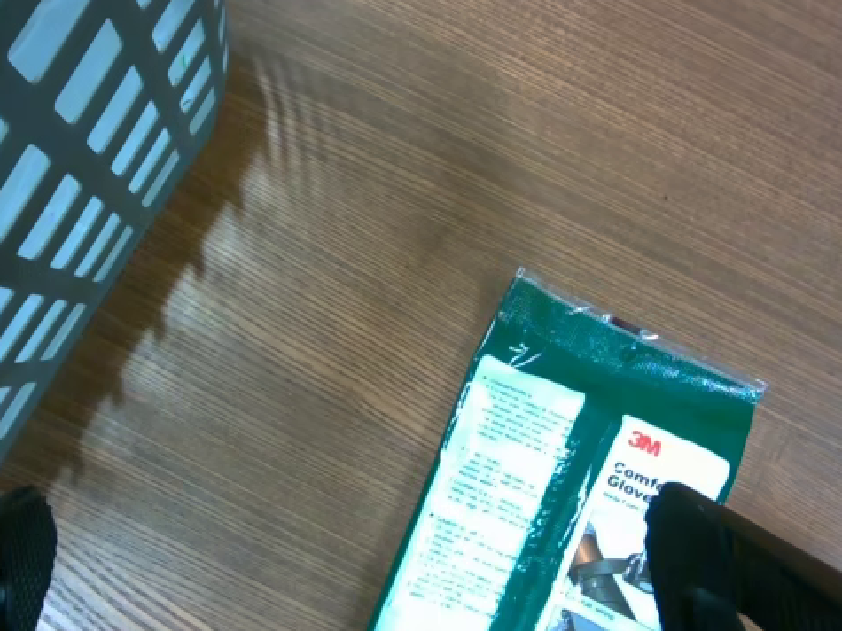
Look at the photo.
The end effector points straight at the grey lattice basket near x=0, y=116 after shifting 0.075 m to the left and 0.057 m up.
The left/right displacement of the packet relative to the tool tip is 0.114 m to the right.
In the pointing direction, the distance still to close between the jaws and the grey lattice basket is 0.057 m.
Only counting the approach direction, the packet is forward of the fingertip plane by 0.150 m.
